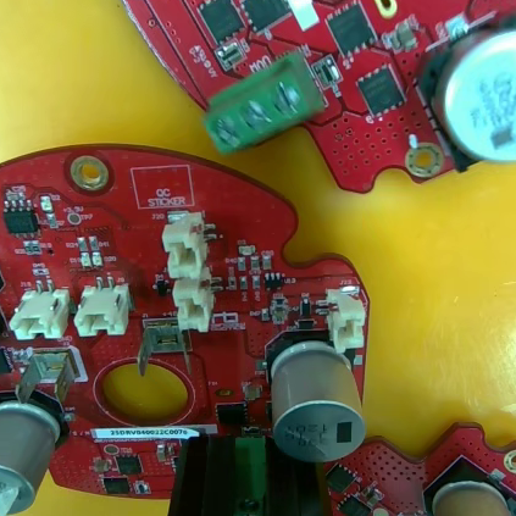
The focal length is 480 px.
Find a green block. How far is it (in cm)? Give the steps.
Location: (286, 93)
Endpoints: (209, 131), (313, 79)
Apparent span = √((313 - 209)² + (131 - 79)²) = 116 px
Physical span ≈ 1.7 cm
Distance = focal length · physical span / apparent span = 480 · 1.7 / 116 = 7.0 cm
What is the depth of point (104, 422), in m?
0.11
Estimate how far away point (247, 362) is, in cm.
9.3
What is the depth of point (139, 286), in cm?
8.7
